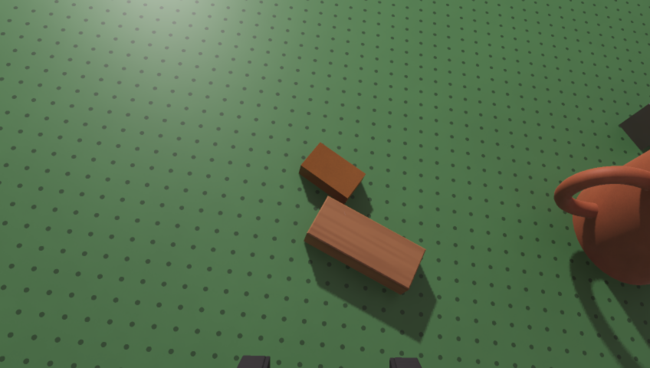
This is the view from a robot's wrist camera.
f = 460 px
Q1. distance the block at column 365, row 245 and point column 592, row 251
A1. 15.5 centimetres

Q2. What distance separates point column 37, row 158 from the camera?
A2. 27.3 centimetres

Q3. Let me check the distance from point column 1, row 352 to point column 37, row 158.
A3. 10.8 centimetres

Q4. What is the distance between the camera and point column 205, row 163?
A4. 28.9 centimetres

